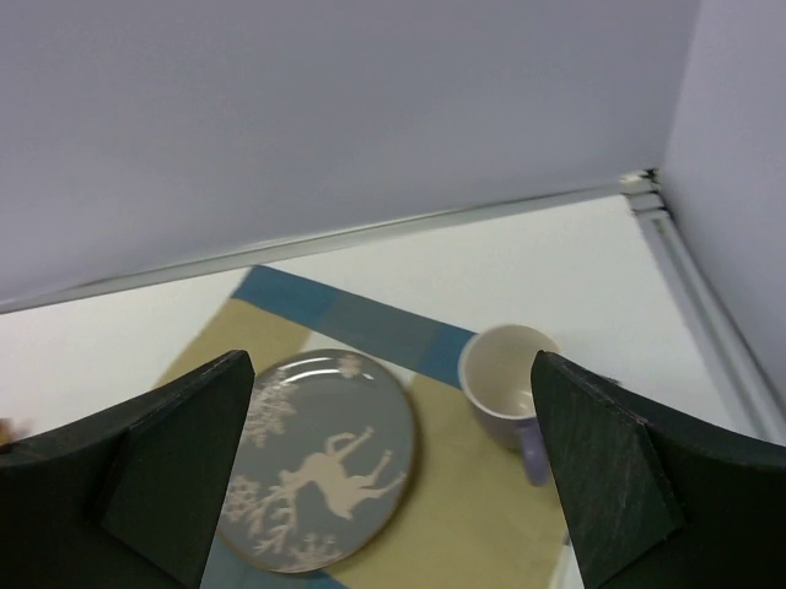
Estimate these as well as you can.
Prompt: To put the grey snowflake plate near <323, 460> where the placemat near <470, 527> is, should it go right or left in the photo?
Response: right

Prompt: In this photo, with respect to the grey snowflake plate near <323, 460>, does the mug near <495, 362> appear left or right?
Response: right

Prompt: In this photo, which way must the grey snowflake plate near <323, 460> travel vertically to reach the mug near <495, 362>: up or down?
Response: up

Prompt: To get to the placemat near <470, 527>, what vertical direction in the photo does the mug near <495, 362> need to move in?
Response: down

